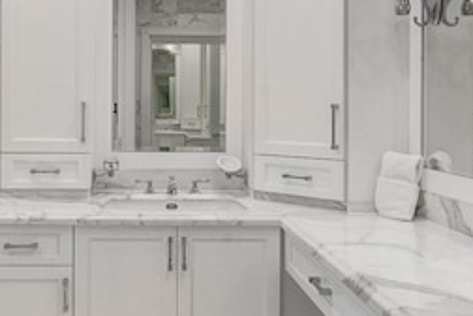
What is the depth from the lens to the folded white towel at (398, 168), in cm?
212.1
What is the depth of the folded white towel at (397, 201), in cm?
210.5
